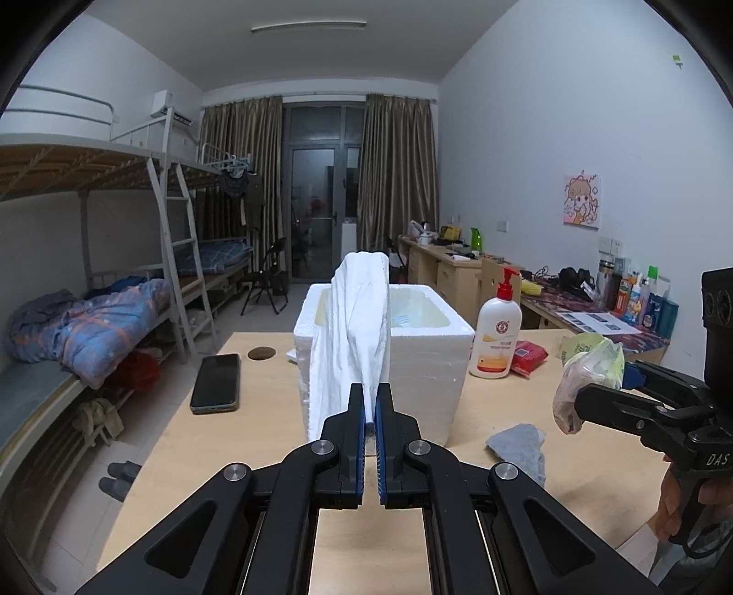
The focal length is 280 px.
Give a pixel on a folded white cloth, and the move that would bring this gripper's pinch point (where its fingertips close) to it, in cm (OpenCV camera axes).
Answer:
(353,339), offset (-0.7, -2.5, 0.1)

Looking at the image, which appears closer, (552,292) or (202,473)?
(202,473)

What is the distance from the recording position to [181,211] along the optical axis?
112.06 inches

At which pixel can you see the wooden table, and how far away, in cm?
(257,440), 31.6 cm

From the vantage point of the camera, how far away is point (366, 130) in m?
3.143

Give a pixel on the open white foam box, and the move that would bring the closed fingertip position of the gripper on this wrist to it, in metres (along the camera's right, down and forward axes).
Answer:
(426, 366), offset (0.056, 0.012, 0.135)

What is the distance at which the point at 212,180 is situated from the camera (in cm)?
243.1

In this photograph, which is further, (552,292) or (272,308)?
(272,308)

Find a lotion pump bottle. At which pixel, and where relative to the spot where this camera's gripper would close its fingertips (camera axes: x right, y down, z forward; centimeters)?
(497, 339), offset (21.7, 0.1, 30.8)

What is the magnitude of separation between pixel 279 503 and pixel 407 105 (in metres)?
4.229

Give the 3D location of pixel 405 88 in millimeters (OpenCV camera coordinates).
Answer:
(511, -3212, 2936)

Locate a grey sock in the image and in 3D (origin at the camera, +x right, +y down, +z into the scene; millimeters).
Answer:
(520, 446), at (181, 153, 275)

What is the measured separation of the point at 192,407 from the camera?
1.113 ft

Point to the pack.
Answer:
[587, 375]

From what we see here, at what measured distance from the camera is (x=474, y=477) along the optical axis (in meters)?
0.071

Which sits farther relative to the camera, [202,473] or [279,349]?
[279,349]

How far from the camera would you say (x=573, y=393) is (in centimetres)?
11.3

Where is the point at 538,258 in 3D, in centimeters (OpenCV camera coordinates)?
(114.2, -40.0, 162.0)

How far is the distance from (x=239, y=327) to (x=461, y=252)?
2101 millimetres

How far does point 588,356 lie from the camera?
123 mm

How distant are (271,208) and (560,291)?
11.152 ft

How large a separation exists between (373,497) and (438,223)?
3.736 metres

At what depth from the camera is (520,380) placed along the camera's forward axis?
1.516ft
